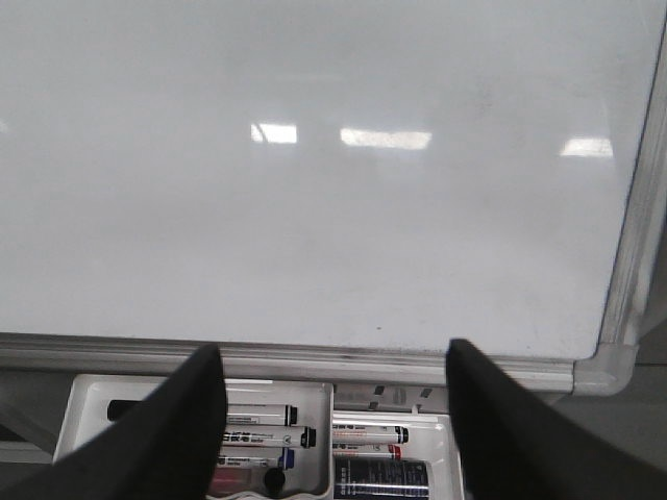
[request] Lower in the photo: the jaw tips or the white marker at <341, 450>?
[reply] the white marker at <341, 450>
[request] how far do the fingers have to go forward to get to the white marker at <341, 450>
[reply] 10.5 in
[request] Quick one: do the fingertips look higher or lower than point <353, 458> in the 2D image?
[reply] higher
